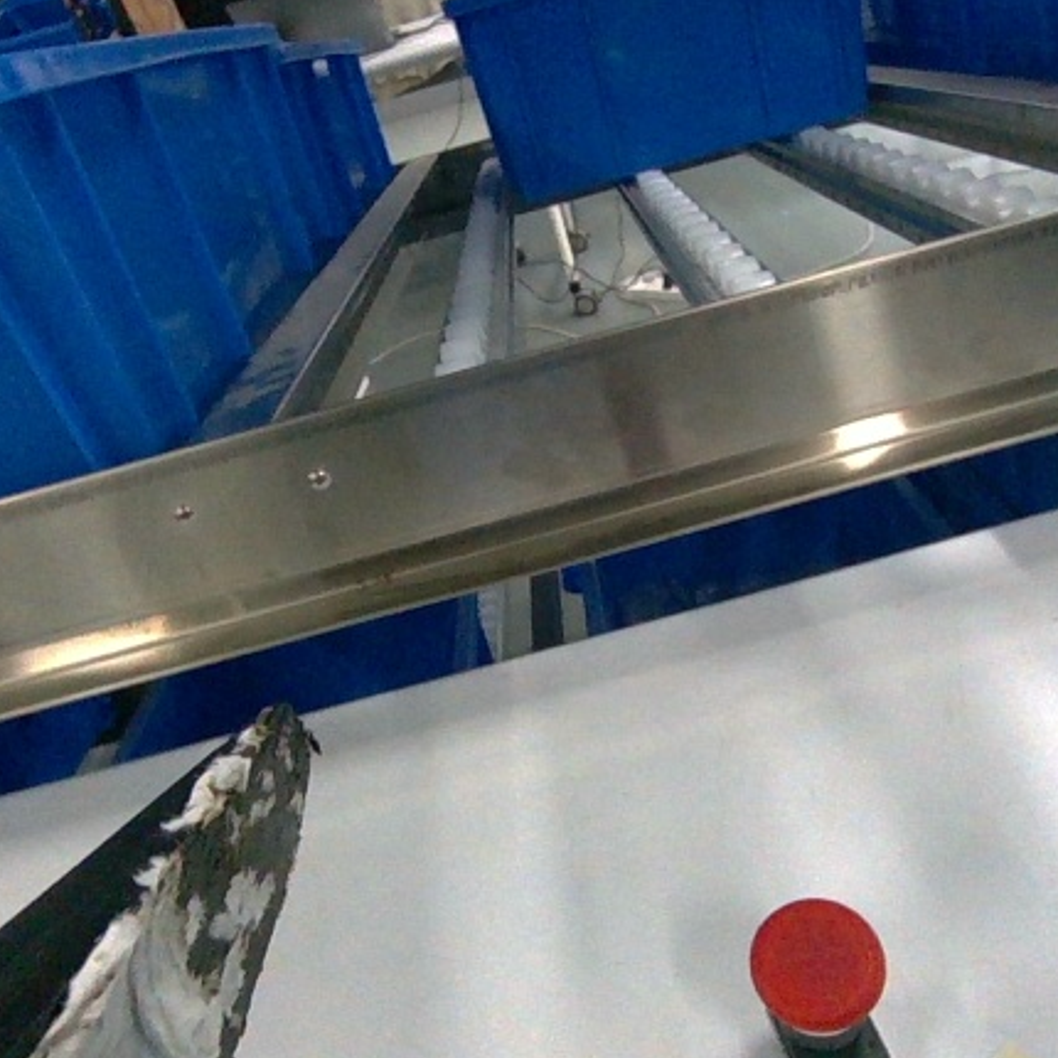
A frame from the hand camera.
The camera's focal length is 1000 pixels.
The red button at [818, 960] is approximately four centimetres in width.
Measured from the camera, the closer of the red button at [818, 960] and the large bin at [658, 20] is the red button.
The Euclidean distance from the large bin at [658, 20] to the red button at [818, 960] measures seventy-four centimetres.
